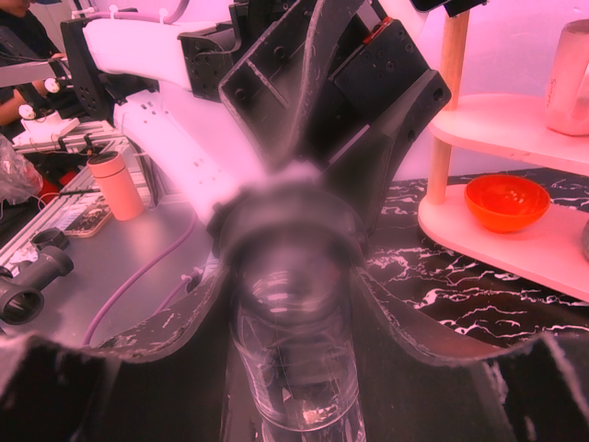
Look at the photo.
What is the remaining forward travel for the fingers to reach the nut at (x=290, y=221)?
About 0.6 centimetres
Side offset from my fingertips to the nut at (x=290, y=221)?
0.1 centimetres left
